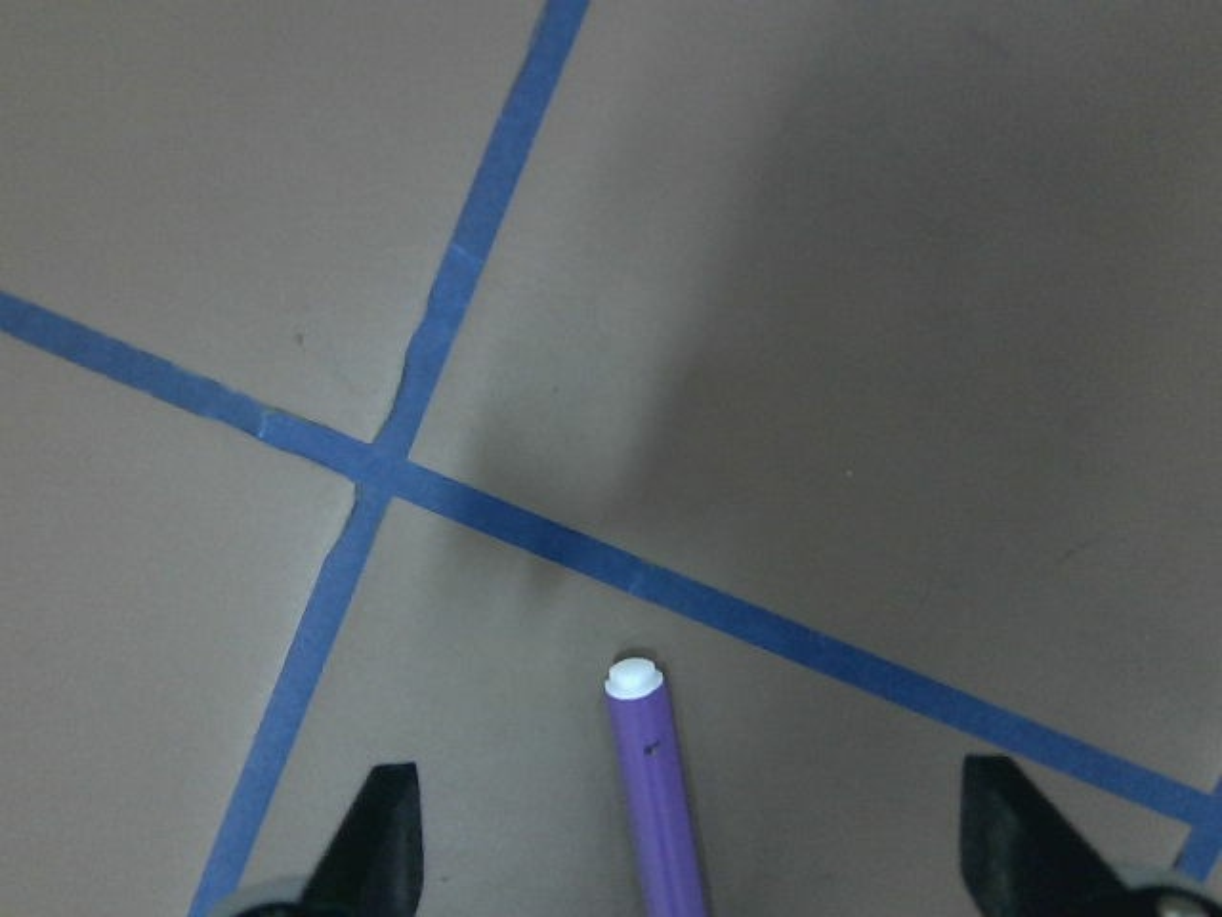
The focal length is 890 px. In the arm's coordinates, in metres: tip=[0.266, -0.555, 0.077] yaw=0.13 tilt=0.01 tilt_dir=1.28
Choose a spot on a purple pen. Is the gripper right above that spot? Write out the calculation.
Purple pen: at (638, 698)
Spot straight below the gripper: (664, 655)
Gap right in the image ≈ -0.007 m
Gap up in the image ≈ -0.006 m
Image right, in the arm's axes = (cos(yaw), sin(yaw)) = (cos(0.13), sin(0.13)) = (0.992, 0.130)
Image up, in the arm's axes = (-sin(yaw), cos(yaw)) = (-0.130, 0.992)
Move = gap right × image right + gap up × image up = -0.007 × (0.992, 0.130) + (-0.006) × (-0.130, 0.992) = (-0.006, -0.007) m
Goal = tip + move = (0.266, -0.555) + (-0.006, -0.007) = (0.260, -0.562) m
Length of the move = √((-0.006)² + (-0.007)²) = 0.009 m
Lined up (within 0.02 m)? 0.009 < 0.02, so yes
